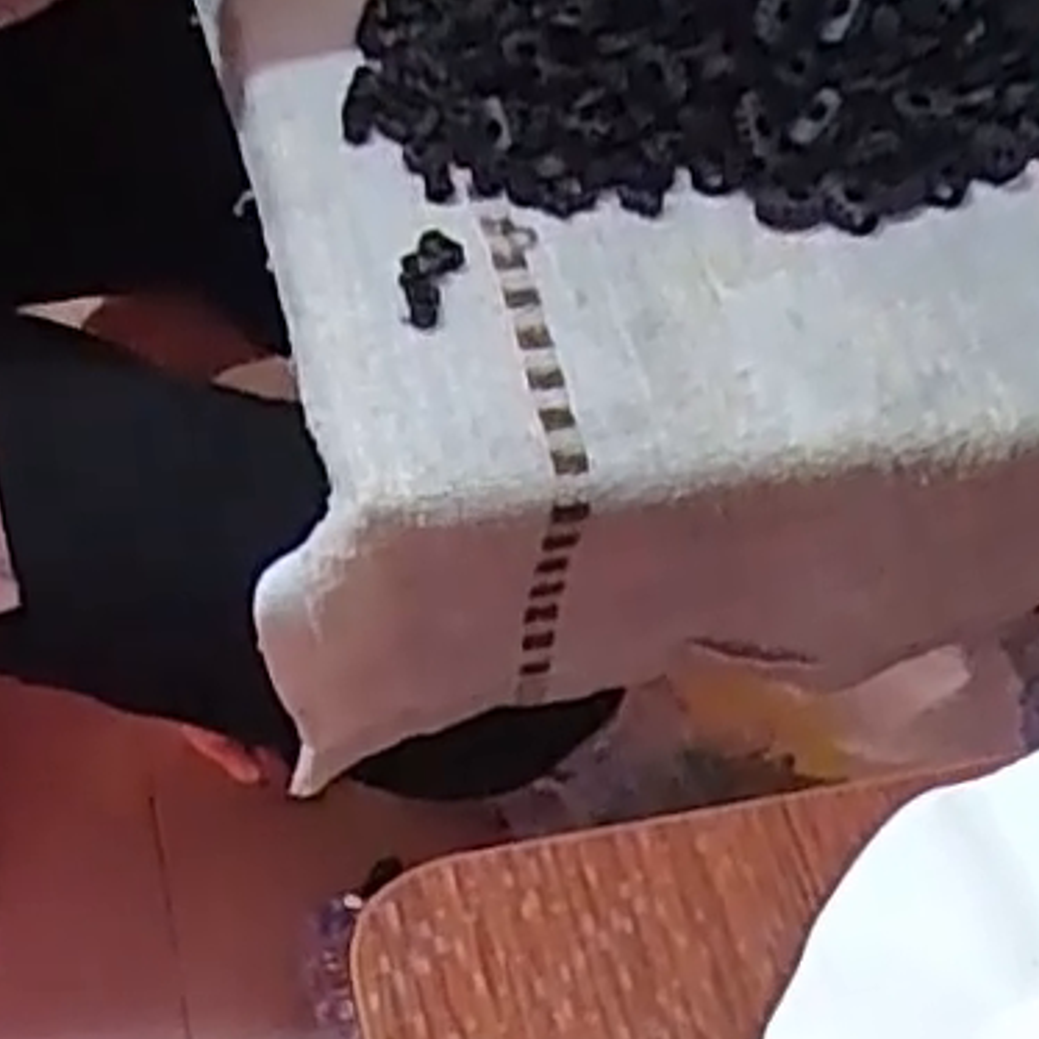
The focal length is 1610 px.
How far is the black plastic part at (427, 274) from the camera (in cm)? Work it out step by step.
Edges: (446, 233), (407, 323)
Physical size ≈ 3.1 cm
Size in pixels = √((446 - 407)² + (323 - 233)²) = 98 px
Depth = focal length · physical size / size in pixels = 1610 · 3.1 / 98 = 50.9 cm
